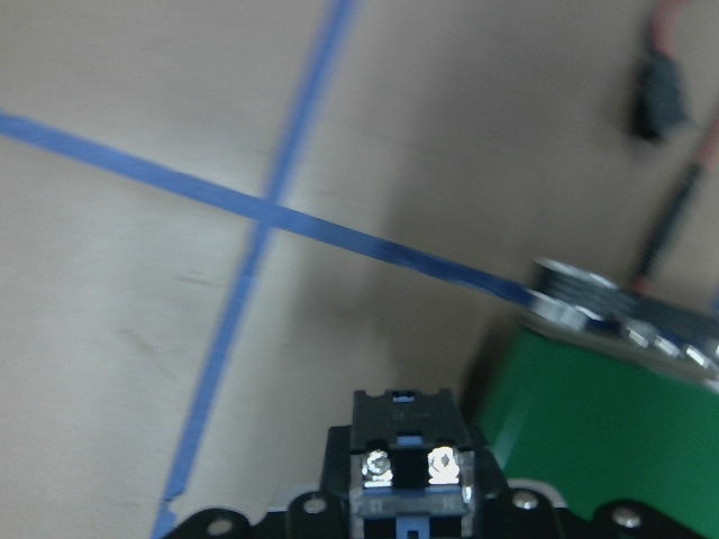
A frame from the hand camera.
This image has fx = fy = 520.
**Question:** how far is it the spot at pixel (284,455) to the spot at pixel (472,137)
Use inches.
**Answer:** 7.1 inches.

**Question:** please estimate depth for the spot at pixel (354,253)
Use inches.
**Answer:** 9.7 inches.

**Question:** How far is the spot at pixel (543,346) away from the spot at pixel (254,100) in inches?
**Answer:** 6.2 inches.

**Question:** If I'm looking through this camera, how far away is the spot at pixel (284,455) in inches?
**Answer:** 10.4 inches.

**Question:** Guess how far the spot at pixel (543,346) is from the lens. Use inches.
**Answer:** 7.4 inches.

